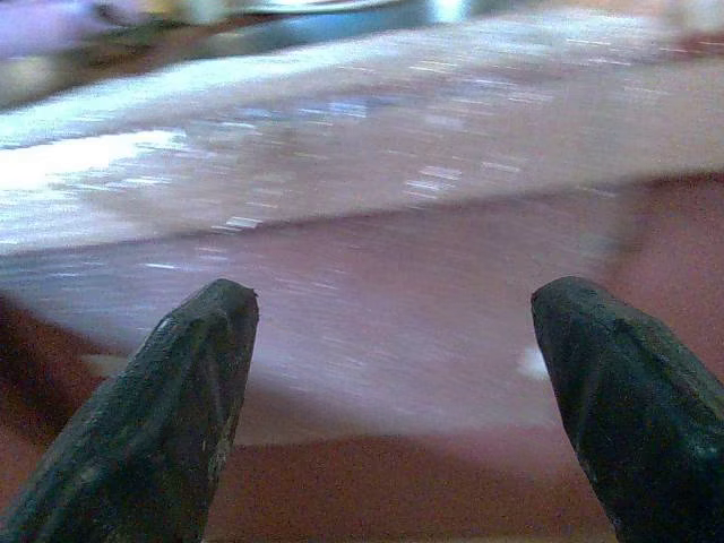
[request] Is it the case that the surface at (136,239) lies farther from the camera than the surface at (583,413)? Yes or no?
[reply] yes
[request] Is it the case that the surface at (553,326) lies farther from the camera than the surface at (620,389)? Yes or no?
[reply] yes
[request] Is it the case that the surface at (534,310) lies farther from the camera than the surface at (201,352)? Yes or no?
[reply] yes
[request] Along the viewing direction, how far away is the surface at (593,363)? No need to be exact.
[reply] 0.08 meters
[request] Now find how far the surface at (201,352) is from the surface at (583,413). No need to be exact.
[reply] 0.07 meters
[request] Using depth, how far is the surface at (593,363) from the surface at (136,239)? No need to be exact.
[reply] 0.29 meters
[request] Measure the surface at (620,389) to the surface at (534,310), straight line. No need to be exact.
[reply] 0.03 meters
